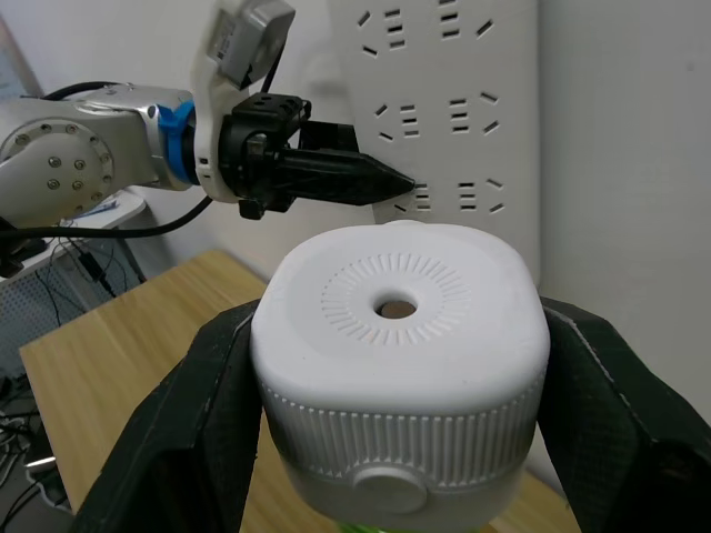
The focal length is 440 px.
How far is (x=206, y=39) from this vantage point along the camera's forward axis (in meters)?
0.206

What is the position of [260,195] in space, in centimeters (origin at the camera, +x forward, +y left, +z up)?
(23.4, 5.2, 3.9)

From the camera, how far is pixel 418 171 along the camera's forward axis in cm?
21.6

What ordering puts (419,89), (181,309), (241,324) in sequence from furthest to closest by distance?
1. (181,309)
2. (419,89)
3. (241,324)

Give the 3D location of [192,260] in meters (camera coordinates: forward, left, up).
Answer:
(0.683, 0.258, 0.012)

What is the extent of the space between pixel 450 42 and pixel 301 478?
0.559ft

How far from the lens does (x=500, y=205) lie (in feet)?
0.697

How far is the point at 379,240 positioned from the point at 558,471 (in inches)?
2.32

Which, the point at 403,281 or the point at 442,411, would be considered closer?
the point at 442,411

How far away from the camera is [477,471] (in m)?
0.072

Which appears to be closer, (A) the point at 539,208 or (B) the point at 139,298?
(A) the point at 539,208

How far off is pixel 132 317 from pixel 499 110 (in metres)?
0.559

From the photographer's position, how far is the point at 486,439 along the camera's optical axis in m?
0.069

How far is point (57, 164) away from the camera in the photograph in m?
0.226

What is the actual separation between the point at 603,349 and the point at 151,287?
0.666m

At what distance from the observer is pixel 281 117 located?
0.735 ft

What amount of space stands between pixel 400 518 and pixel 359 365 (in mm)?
31

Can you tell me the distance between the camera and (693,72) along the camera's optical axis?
0.158m

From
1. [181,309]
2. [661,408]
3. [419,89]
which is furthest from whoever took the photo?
[181,309]

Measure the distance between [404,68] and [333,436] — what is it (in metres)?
0.168

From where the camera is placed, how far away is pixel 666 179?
0.182 meters

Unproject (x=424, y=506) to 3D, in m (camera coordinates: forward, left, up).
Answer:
(0.075, -0.012, -0.041)

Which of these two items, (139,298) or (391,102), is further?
(139,298)
